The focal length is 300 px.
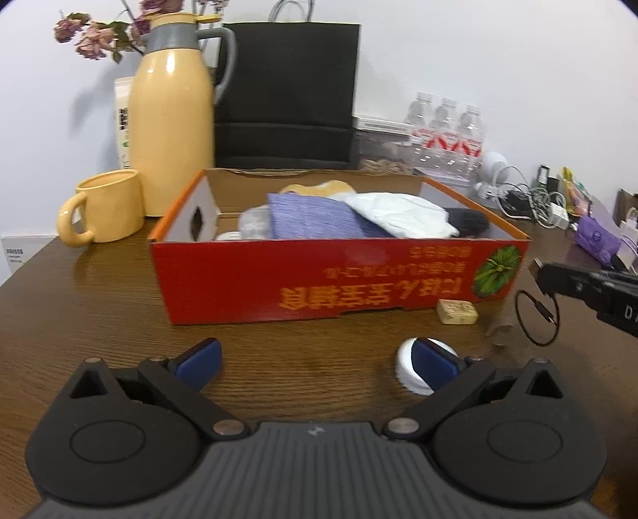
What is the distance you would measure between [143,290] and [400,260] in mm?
222

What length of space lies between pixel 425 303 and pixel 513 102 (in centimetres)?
66.3

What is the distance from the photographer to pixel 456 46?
0.476 metres

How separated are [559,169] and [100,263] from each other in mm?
1044

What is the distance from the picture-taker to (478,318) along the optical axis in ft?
0.775

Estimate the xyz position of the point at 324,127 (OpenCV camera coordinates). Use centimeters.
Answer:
(1.4, -24.0, 47.6)

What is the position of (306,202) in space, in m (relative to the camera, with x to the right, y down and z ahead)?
(-0.009, -0.057, 0.258)

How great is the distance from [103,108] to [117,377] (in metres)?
0.744

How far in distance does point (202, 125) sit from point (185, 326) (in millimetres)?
300

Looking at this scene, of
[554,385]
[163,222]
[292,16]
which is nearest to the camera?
[554,385]

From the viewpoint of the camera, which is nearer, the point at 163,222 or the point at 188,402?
the point at 188,402

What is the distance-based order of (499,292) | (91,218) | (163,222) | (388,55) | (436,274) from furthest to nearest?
1. (388,55)
2. (91,218)
3. (499,292)
4. (436,274)
5. (163,222)

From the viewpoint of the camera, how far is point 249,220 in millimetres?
274

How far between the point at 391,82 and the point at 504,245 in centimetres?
48.1

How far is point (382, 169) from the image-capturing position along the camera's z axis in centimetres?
49.9

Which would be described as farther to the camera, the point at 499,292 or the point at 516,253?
the point at 499,292

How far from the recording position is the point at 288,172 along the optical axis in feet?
1.241

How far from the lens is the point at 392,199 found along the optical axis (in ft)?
0.919

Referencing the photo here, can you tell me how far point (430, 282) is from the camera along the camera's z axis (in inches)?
8.94

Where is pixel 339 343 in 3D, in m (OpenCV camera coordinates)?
(0.016, 0.054, 0.205)

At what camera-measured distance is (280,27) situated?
390mm

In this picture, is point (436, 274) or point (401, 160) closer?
point (436, 274)

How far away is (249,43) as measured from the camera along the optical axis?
0.403 m
